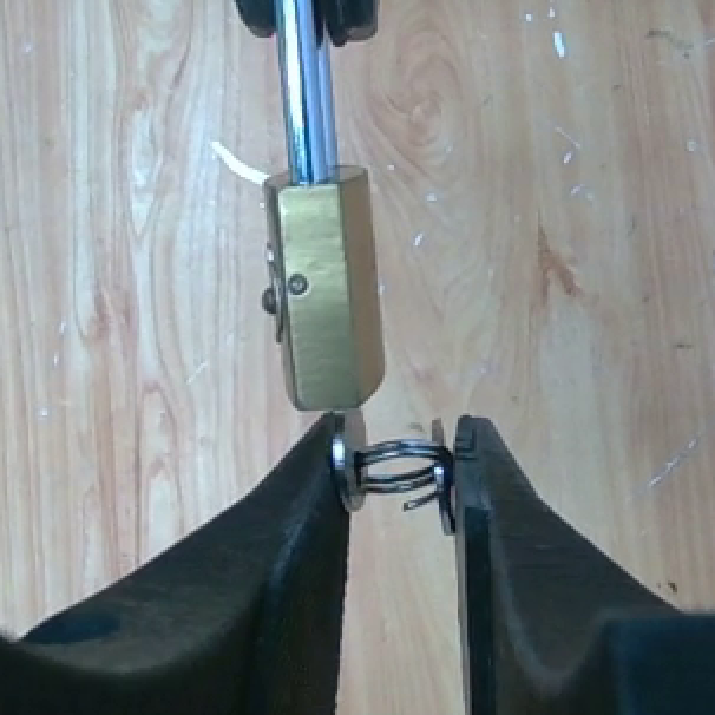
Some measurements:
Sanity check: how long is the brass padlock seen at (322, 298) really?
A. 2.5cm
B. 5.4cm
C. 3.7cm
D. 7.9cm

A.

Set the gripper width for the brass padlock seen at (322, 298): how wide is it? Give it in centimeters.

1.3cm

